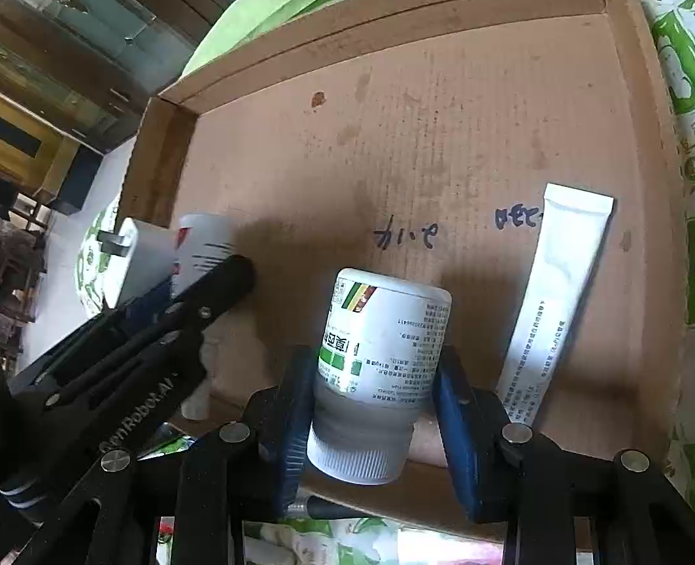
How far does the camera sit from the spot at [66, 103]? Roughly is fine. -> 172 centimetres
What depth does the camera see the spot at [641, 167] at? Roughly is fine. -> 11 centimetres
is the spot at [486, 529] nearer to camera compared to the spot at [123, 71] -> yes
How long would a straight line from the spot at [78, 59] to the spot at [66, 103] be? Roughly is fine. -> 52 centimetres
